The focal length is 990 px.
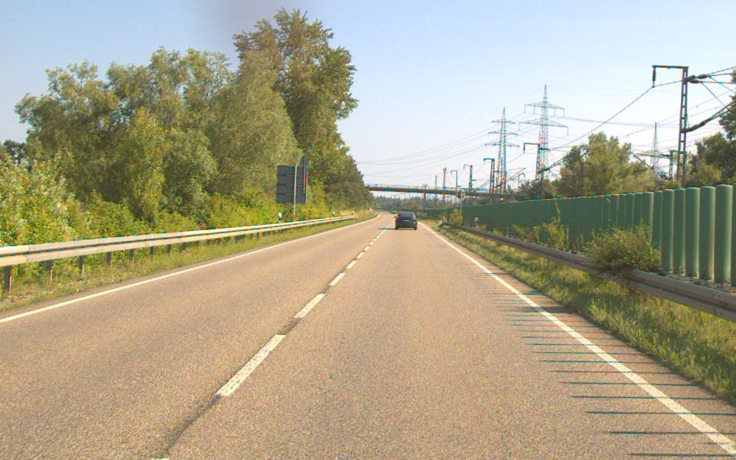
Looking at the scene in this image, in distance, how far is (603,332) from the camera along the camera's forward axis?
42.1 feet

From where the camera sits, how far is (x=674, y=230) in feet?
47.6

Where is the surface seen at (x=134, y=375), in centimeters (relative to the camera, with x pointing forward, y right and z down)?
(913, -211, 126)

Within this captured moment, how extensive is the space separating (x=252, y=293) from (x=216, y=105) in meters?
52.1

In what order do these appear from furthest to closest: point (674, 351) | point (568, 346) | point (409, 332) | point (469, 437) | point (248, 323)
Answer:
point (248, 323)
point (409, 332)
point (568, 346)
point (674, 351)
point (469, 437)

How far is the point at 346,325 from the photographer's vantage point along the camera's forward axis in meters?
13.2

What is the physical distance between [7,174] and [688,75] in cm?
3040

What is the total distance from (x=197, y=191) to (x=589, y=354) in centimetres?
5207

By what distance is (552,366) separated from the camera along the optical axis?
987 centimetres

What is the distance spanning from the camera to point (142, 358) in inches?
399

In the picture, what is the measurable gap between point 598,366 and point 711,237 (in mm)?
4007

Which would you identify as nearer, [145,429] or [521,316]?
[145,429]

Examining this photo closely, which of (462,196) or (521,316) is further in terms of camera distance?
(462,196)

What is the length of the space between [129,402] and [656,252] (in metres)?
9.93

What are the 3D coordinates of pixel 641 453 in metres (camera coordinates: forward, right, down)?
(6.34, 1.78, 1.39)

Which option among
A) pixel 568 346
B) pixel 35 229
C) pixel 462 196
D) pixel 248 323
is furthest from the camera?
pixel 462 196

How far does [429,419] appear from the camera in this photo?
7.32m

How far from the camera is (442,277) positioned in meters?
23.0

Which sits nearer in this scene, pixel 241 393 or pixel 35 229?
pixel 241 393

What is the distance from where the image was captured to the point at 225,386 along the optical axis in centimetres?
858

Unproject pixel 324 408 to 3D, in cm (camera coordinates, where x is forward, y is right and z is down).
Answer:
(771, -33, 132)

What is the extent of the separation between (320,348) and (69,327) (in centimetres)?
357

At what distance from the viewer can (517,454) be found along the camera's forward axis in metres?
6.26
